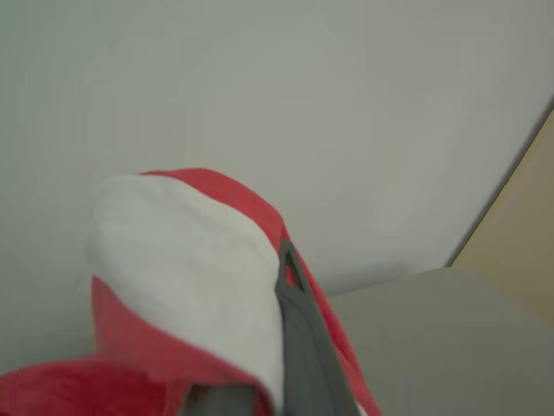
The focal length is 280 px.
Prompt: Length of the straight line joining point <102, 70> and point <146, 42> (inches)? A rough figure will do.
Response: 2

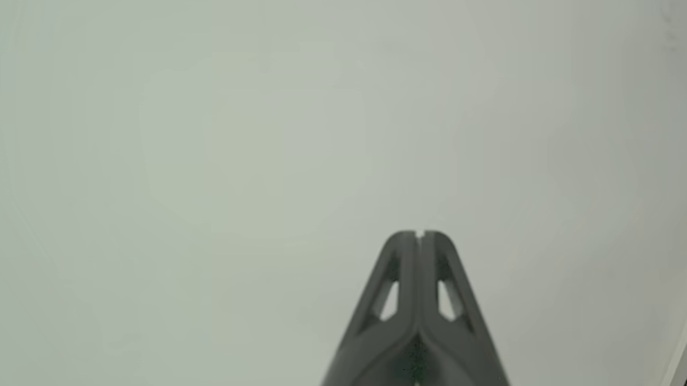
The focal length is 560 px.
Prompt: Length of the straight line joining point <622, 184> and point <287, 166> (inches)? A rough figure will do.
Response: 15

